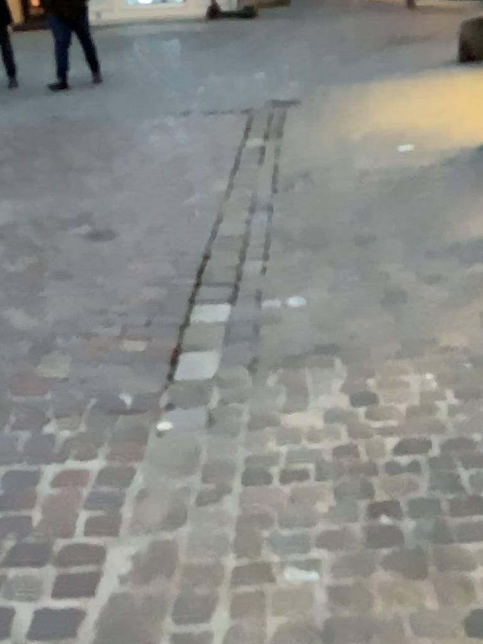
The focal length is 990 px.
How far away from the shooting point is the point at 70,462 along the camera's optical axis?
261cm

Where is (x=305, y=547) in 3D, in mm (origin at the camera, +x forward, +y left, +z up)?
(2152, -139, -490)

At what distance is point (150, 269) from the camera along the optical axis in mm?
4114

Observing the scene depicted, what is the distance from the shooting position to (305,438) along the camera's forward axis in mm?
2628

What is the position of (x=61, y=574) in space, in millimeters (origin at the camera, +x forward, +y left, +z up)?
(2136, 386, -542)

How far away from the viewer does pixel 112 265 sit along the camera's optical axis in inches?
165

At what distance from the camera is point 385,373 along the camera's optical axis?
2.97 metres

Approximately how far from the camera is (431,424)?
262 cm

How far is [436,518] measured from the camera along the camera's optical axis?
2.20m

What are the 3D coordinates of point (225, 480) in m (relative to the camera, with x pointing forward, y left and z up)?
(2.47, 0.04, -0.40)

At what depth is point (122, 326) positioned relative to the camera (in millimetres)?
3524

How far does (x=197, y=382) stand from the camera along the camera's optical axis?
10.0 feet
